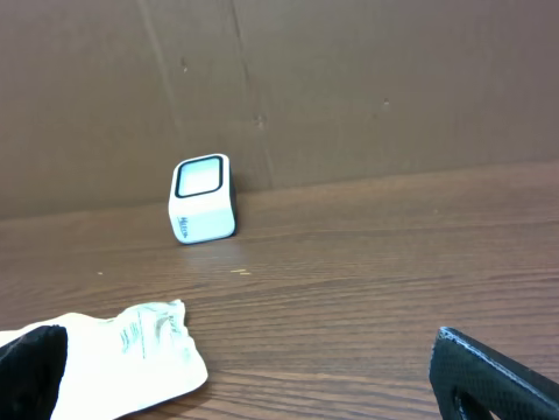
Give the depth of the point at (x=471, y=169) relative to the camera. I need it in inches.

about 22.9 in

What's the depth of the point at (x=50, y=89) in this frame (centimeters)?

about 65.9 cm

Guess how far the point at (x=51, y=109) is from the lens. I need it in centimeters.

about 67.9 cm

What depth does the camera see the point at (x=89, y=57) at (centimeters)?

about 61.5 cm

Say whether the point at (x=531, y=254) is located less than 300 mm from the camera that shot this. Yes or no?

no

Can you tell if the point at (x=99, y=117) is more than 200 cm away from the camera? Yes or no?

no

